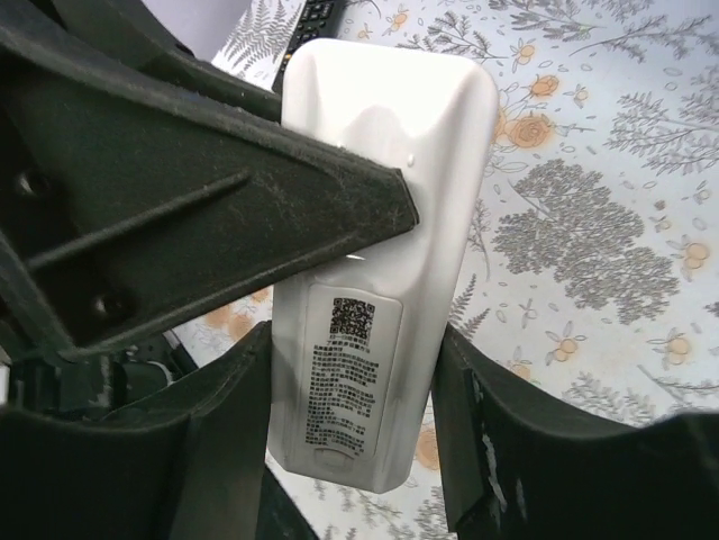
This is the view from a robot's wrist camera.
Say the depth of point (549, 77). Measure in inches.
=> 13.5 inches
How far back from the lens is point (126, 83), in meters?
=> 0.084 meters
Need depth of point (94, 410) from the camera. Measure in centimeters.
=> 34.2 centimeters
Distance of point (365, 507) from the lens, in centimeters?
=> 32.7 centimeters
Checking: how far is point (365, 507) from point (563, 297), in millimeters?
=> 209 millimeters
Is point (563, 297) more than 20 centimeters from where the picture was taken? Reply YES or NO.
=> YES
